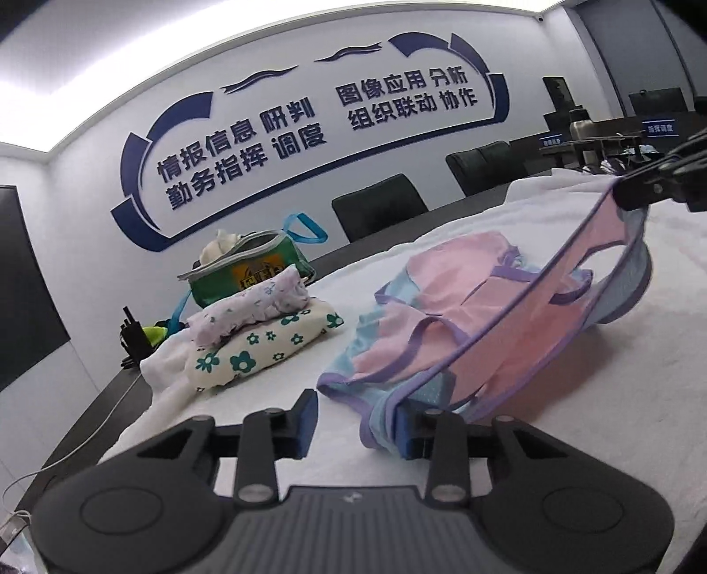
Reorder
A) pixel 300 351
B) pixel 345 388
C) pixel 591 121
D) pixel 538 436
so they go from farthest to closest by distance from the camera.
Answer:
pixel 591 121
pixel 300 351
pixel 345 388
pixel 538 436

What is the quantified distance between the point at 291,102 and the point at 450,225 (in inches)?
93.11

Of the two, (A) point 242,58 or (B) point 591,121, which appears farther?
(A) point 242,58

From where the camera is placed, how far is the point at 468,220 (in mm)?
681

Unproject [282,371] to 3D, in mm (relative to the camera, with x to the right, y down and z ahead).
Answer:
(-82, 58, 370)

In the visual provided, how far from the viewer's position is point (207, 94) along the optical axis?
207.3 centimetres

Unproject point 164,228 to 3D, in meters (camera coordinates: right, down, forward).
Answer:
(-1.562, -0.764, 2.313)

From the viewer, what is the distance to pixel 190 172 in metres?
2.246

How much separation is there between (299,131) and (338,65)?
764mm

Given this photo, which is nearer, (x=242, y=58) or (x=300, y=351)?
(x=300, y=351)

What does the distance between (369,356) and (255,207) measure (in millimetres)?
2499

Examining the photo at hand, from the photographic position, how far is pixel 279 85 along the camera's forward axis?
86.54 inches

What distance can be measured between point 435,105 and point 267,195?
1761mm

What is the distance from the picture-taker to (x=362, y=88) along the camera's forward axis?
2.347 metres

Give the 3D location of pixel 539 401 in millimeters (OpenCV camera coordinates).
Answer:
(115, 50, 176)

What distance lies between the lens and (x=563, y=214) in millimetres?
470

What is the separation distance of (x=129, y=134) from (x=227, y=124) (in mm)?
924

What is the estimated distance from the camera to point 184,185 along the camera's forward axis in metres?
2.260

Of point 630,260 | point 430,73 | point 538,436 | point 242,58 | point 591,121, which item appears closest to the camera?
point 538,436

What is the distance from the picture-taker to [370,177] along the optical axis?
259.2 cm

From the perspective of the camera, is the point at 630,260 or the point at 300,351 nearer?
the point at 630,260

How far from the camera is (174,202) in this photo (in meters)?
2.279

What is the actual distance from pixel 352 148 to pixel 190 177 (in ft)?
4.491
